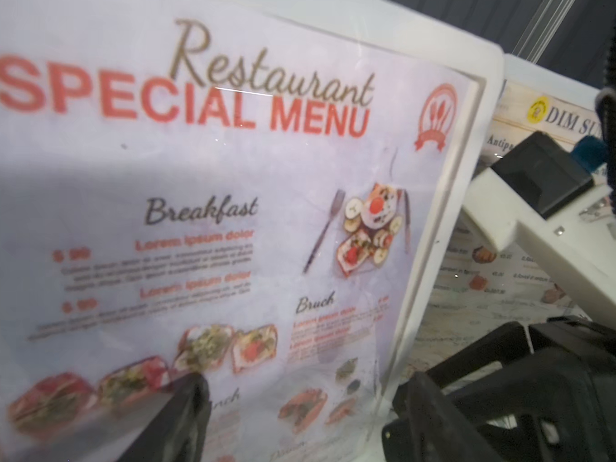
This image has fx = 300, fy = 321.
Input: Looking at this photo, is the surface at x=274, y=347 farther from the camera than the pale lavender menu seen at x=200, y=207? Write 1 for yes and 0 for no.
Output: 1
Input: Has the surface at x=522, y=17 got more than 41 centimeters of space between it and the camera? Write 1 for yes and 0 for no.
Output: 1
